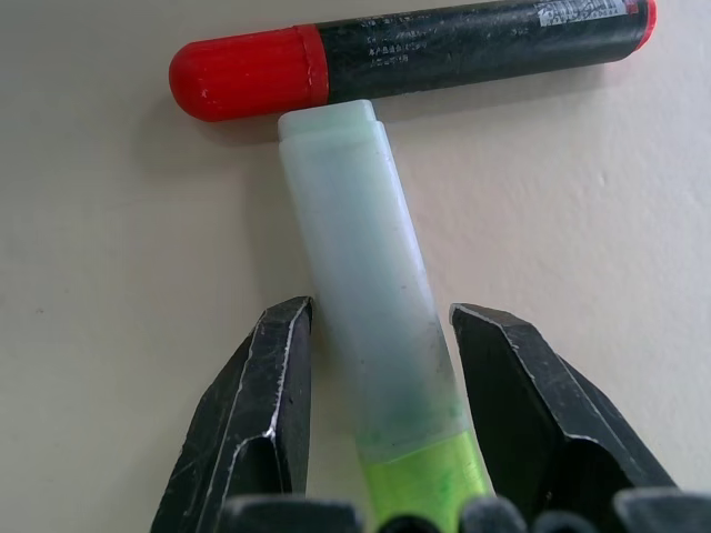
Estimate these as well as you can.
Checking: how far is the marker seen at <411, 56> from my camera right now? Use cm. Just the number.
10.0

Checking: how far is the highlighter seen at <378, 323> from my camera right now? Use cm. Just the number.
9.1

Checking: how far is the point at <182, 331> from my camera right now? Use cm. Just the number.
10.1

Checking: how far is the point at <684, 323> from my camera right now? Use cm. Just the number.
12.2

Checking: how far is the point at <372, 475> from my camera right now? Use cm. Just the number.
9.3

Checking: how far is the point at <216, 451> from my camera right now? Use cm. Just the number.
5.8

